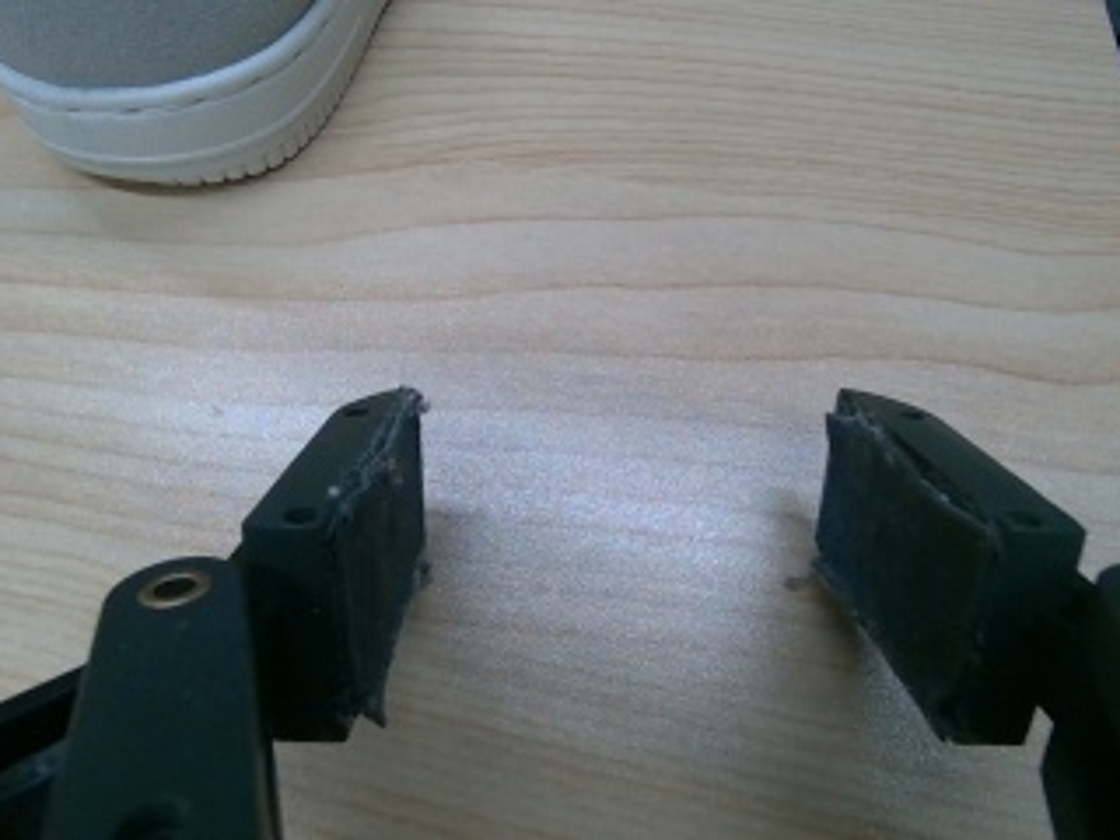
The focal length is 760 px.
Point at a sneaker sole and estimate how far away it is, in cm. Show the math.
Position in the image: (204, 131)
Edge pixels: (27, 122), (347, 82)
Size in the image = sqrt((347 - 27)^2 + (122 - 82)^2) = 322 px
Actual size: about 5.4 cm
Depth = focal length * actual size / size in the image = 760 * 5.4 / 322 = 12.7 cm
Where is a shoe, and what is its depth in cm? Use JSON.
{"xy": [173, 92], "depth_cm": 12.0}
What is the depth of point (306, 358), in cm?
12.1
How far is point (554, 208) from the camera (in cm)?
13.8
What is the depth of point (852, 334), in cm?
12.4
